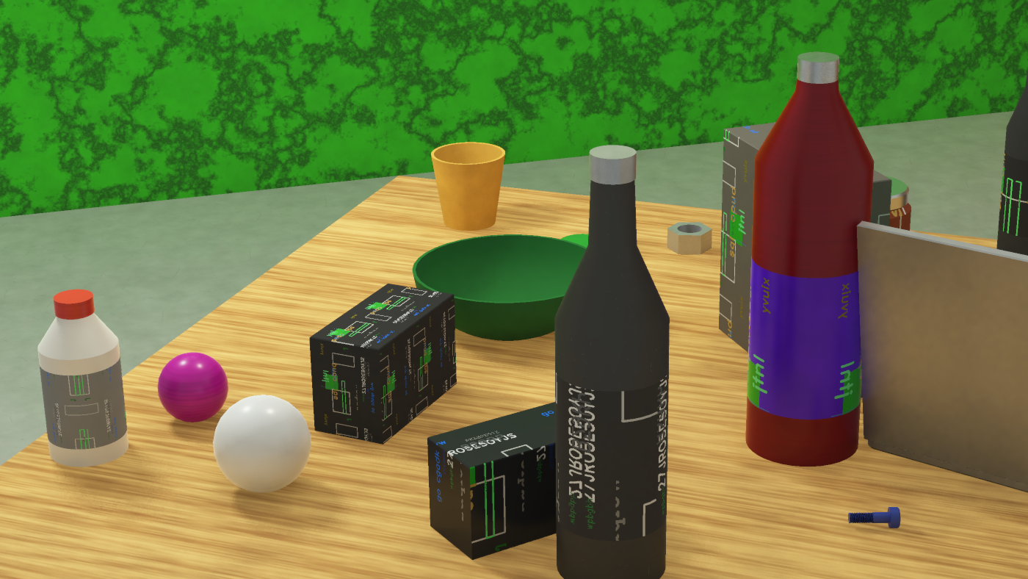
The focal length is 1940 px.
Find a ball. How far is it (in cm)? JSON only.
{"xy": [262, 444], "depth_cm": 142.1}
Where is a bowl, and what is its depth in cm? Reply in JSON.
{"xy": [501, 281], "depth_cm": 181.5}
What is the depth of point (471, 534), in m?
1.354
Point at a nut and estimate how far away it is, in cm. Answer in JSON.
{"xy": [689, 238], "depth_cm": 191.8}
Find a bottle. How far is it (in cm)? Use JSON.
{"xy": [612, 394], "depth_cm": 126.3}
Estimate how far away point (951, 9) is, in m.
5.026
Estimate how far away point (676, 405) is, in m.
1.597
